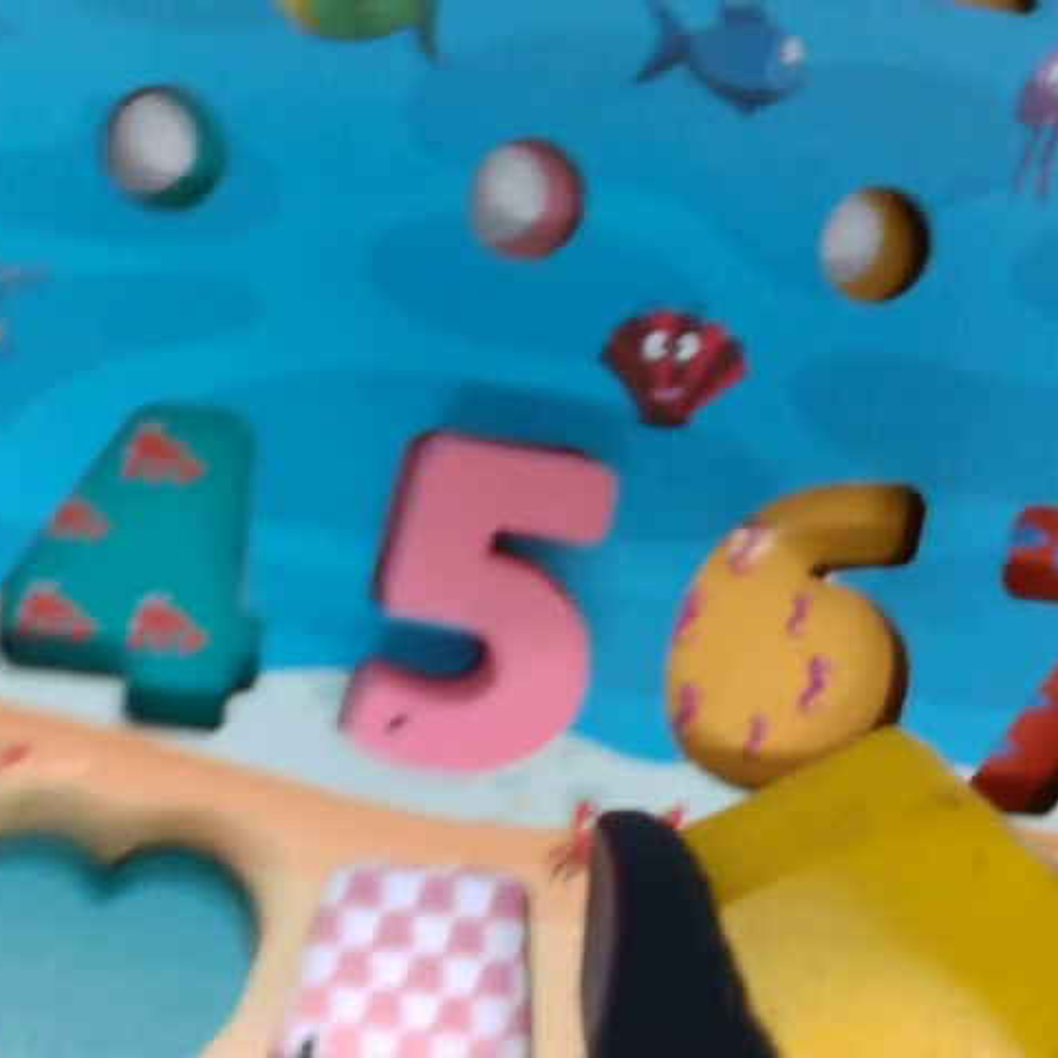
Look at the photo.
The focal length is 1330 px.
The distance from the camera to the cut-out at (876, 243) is 15 cm.
